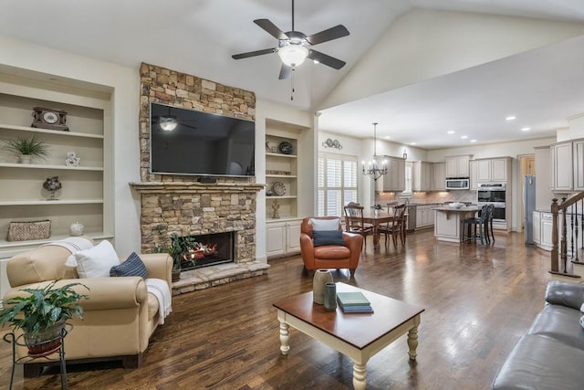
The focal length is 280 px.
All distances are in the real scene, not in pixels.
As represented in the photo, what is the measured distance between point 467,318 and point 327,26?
13.9 ft

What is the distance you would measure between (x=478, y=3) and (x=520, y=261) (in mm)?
4483

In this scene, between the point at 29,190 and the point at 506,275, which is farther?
the point at 506,275

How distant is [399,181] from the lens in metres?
9.27

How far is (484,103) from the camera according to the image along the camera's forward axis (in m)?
5.29

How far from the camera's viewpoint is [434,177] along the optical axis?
34.9 ft

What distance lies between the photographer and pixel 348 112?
5.94 m

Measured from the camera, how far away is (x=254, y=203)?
5066 millimetres

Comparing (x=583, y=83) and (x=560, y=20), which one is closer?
(x=560, y=20)

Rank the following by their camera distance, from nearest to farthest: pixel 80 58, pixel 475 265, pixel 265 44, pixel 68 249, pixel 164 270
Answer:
pixel 68 249 < pixel 164 270 < pixel 80 58 < pixel 265 44 < pixel 475 265

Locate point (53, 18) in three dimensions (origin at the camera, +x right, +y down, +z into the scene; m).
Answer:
(-2.62, -1.93, 3.10)

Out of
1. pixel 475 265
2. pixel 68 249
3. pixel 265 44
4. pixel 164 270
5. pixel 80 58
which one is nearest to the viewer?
pixel 68 249

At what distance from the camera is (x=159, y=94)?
4.00m

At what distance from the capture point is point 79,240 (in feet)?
8.87

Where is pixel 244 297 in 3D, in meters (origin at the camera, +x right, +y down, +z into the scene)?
(-0.62, 1.32, 3.65)

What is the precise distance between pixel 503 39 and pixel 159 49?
14.6ft

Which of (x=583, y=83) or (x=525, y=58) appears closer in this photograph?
(x=525, y=58)

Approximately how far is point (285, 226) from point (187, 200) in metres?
2.16

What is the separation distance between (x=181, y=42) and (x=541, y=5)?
424 cm

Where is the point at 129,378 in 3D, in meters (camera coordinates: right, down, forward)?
(-1.19, 1.34, 2.07)

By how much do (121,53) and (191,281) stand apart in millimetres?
3122

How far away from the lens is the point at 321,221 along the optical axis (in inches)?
186

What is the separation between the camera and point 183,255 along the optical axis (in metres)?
4.20
